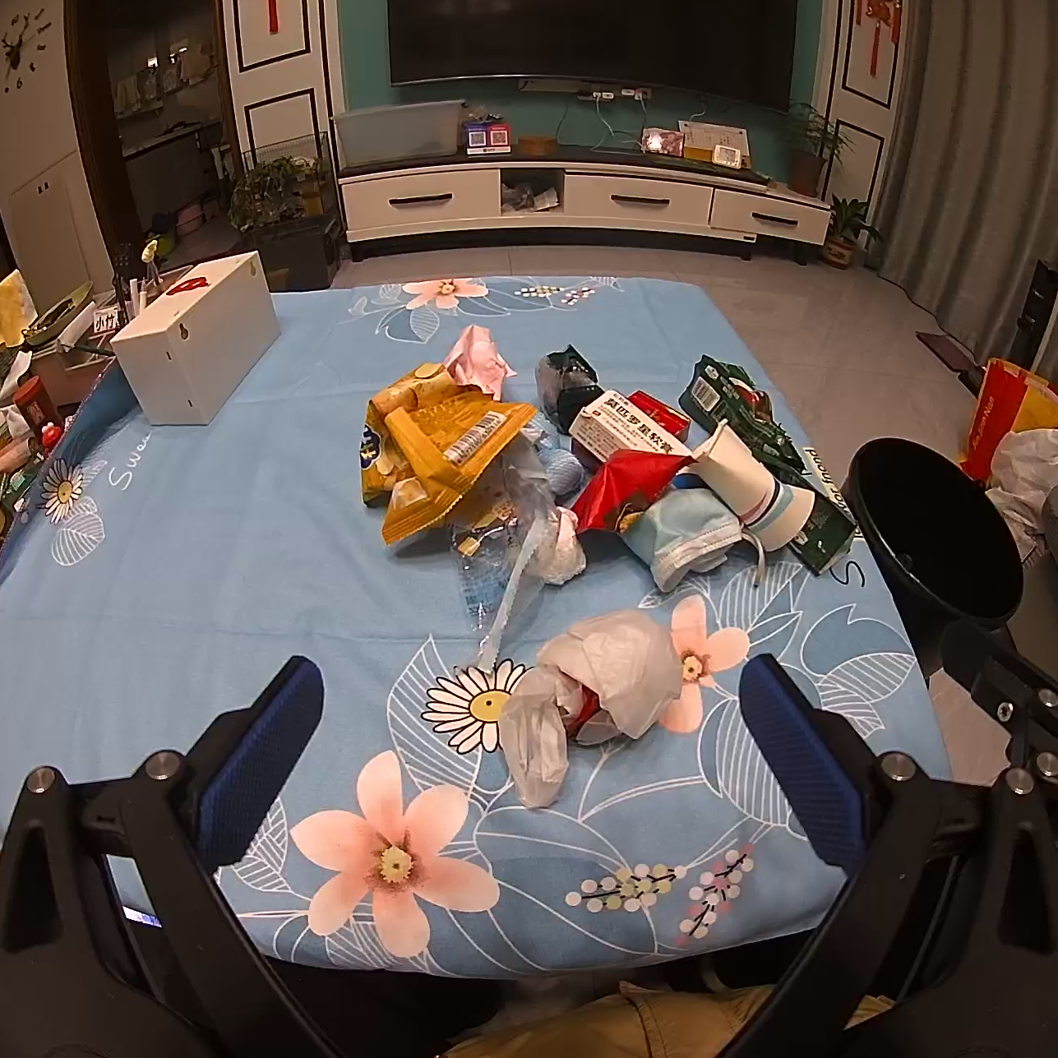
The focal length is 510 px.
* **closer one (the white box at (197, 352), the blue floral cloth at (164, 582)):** the blue floral cloth
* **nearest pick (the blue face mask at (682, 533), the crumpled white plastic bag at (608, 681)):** the crumpled white plastic bag
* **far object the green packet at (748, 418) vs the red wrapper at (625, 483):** the green packet
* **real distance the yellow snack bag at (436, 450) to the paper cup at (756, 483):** 0.197 m
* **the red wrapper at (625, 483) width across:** 0.037 m
